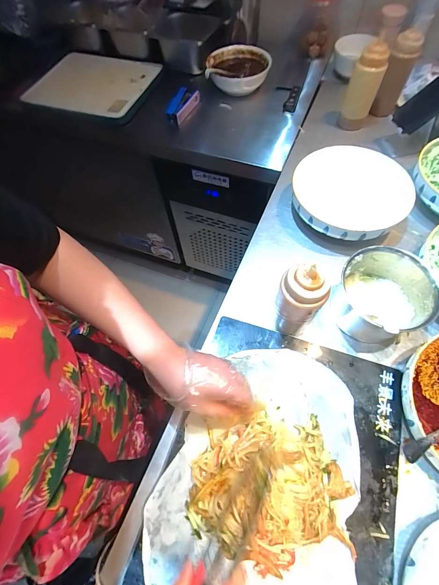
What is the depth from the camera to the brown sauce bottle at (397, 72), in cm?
70.6
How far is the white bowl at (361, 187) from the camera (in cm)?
59.1
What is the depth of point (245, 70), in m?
0.800
